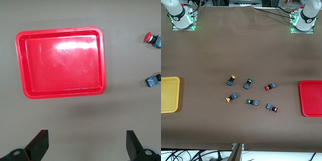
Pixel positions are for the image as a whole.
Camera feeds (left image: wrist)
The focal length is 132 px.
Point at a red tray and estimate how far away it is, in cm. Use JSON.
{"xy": [61, 62], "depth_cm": 53.6}
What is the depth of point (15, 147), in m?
0.596
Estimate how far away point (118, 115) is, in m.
0.579
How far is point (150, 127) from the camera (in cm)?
59.1
